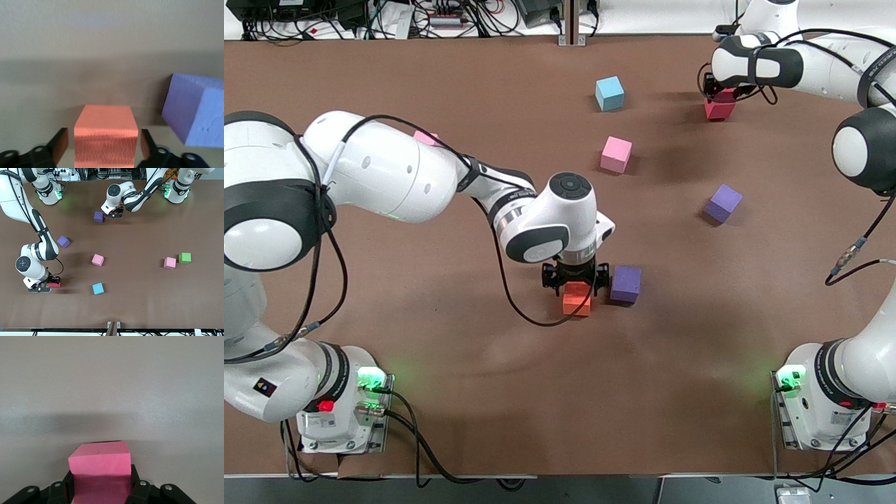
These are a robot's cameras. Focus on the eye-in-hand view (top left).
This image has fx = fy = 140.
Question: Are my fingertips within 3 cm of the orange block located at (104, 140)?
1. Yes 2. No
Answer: 2

